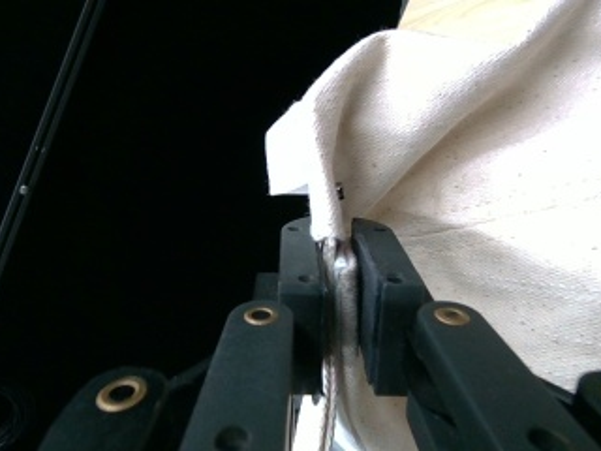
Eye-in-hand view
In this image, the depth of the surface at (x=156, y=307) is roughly 115 centimetres.
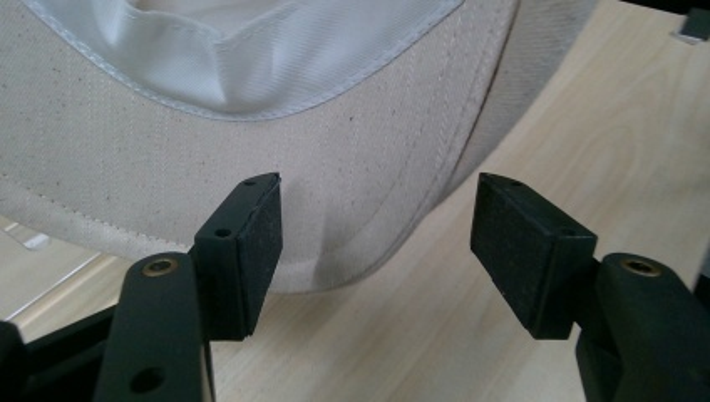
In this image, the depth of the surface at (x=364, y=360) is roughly 17 centimetres.
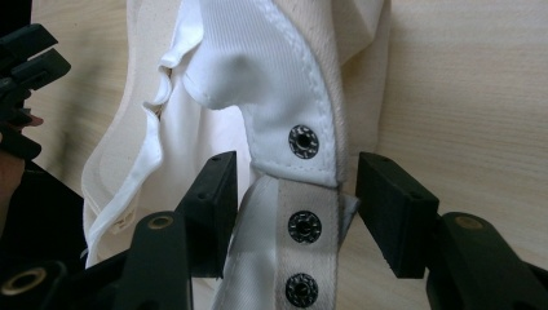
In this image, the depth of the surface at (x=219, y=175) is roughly 8 centimetres.
